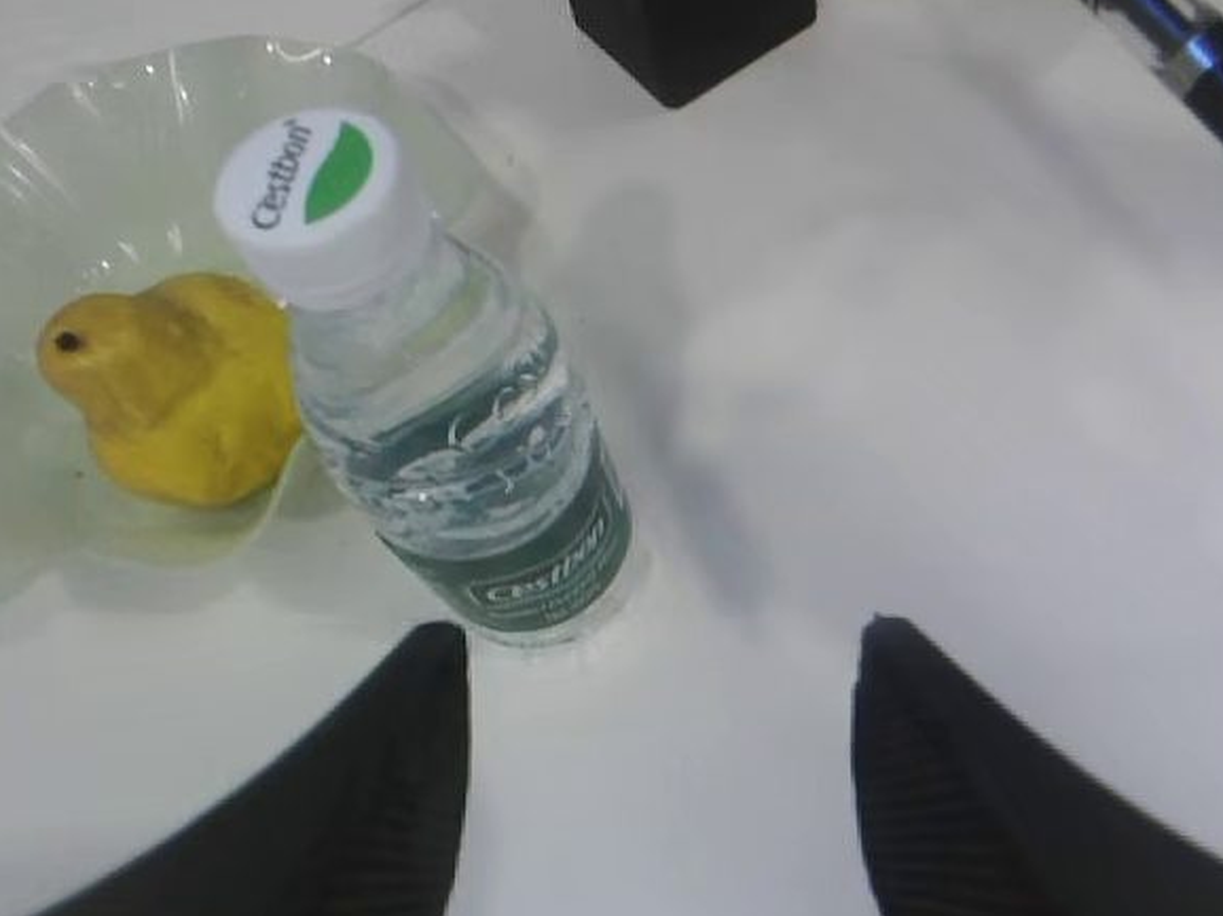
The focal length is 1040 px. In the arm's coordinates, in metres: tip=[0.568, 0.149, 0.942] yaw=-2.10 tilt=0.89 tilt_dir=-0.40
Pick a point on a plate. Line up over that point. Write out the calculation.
Plate: pixel (87, 140)
Spot straight below the gripper: (752, 873)
Gap right in the image ≈ -0.235 m
Gap up in the image ≈ 0.249 m
Image right, in the arm's axes = (cos(yaw), sin(yaw)) = (cos(-2.10), sin(-2.10)) = (-0.505, -0.863)
Image up, in the arm's axes = (-sin(yaw), cos(yaw)) = (0.863, -0.505)
Move = gap right × image right + gap up × image up = -0.235 × (-0.505, -0.863) + 0.249 × (0.863, -0.505) = (0.334, 0.077) m
Goal = tip + move = (0.568, 0.149) + (0.334, 0.077) = (0.902, 0.226) m
Distance to move = √(0.334² + 0.077²) = 0.343 m
Lined up already (within 0.02 m)? 0.343 ≥ 0.02, so no
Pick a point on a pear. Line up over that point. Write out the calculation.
Pear: pixel (172, 383)
Spot straight below the gripper: (752, 873)
Gap right in the image ≈ -0.159 m
Gap up in the image ≈ 0.125 m
Image right, in the arm's axes = (cos(yaw), sin(yaw)) = (cos(-2.10), sin(-2.10)) = (-0.505, -0.863)
Image up, in the arm's axes = (-sin(yaw), cos(yaw)) = (0.863, -0.505)
Move = gap right × image right + gap up × image up = -0.159 × (-0.505, -0.863) + 0.125 × (0.863, -0.505) = (0.188, 0.074) m
Goal = tip + move = (0.568, 0.149) + (0.188, 0.074) = (0.756, 0.223) m
Distance to move = √(0.188² + 0.074²) = 0.202 m
Lined up already (within 0.02 m)? 0.202 ≥ 0.02, so no
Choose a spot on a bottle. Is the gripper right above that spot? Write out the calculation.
Bottle: pixel (462, 424)
Spot straight below the gripper: (752, 873)
Gap right in the image ≈ -0.048 m
Gap up in the image ≈ 0.069 m
Image right, in the arm's axes = (cos(yaw), sin(yaw)) = (cos(-2.10), sin(-2.10)) = (-0.505, -0.863)
Image up, in the arm's axes = (-sin(yaw), cos(yaw)) = (0.863, -0.505)
Move = gap right × image right + gap up × image up = -0.048 × (-0.505, -0.863) + 0.069 × (0.863, -0.505) = (0.084, 0.007) m
Goal = tip + move = (0.568, 0.149) + (0.084, 0.007) = (0.652, 0.156) m
Distance to move = √(0.084² + 0.007²) = 0.084 m
Lined up (within 0.02 m)? 0.084 ≥ 0.02, so no
